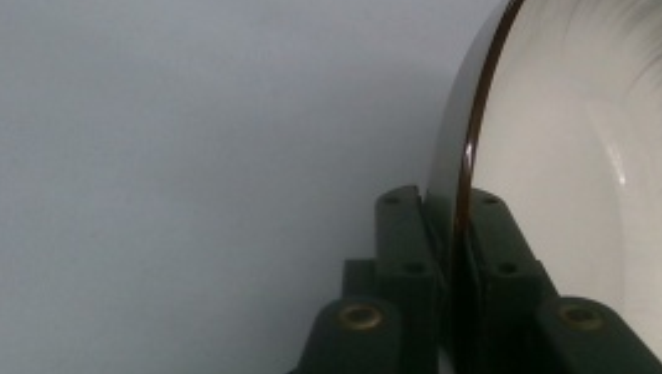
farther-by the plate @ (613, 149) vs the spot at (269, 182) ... 0.031 metres
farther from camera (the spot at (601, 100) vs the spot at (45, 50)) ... the spot at (601, 100)
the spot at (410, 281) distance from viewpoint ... 0.077 metres
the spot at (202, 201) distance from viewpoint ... 0.140 metres
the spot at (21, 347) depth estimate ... 0.114 metres
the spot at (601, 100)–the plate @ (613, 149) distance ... 0.019 metres
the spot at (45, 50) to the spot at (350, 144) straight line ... 0.083 metres
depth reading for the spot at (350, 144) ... 0.166 metres
